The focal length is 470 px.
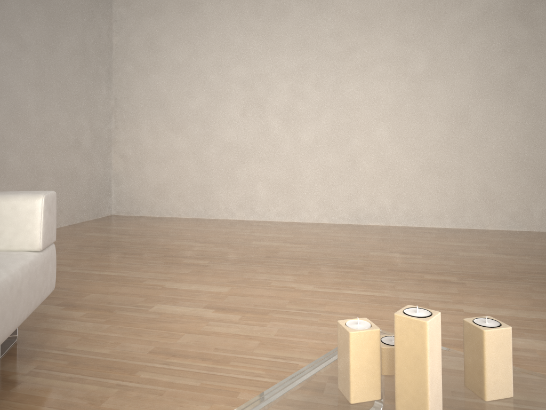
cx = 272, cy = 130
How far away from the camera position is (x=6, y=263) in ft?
4.80

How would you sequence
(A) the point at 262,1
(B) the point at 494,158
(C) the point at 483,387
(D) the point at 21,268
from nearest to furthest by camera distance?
(C) the point at 483,387, (D) the point at 21,268, (B) the point at 494,158, (A) the point at 262,1

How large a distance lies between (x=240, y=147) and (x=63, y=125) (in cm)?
170

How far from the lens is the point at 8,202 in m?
1.66

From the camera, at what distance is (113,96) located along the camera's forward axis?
5188 millimetres

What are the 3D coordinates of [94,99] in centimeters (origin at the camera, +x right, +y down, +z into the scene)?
(-186, -32, 488)

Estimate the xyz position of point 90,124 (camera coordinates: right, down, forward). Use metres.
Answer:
(-1.88, -0.06, 4.81)

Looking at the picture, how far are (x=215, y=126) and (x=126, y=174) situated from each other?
116cm

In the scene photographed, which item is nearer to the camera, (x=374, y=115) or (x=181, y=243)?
(x=181, y=243)

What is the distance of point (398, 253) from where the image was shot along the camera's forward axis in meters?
3.24

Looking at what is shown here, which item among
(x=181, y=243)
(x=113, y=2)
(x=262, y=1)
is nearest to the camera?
(x=181, y=243)

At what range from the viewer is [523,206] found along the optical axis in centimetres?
407

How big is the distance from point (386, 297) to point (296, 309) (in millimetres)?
487

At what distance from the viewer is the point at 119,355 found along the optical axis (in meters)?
1.68

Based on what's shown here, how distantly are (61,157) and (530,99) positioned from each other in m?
4.28

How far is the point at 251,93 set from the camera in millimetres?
4761

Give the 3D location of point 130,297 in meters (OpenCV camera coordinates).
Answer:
(-0.71, 0.83, 2.32)

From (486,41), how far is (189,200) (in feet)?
10.7

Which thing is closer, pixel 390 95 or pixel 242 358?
pixel 242 358

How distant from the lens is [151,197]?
503 centimetres

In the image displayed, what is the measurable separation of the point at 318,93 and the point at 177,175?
1.73m

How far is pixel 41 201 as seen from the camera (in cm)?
168

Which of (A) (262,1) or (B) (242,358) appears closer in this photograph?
(B) (242,358)
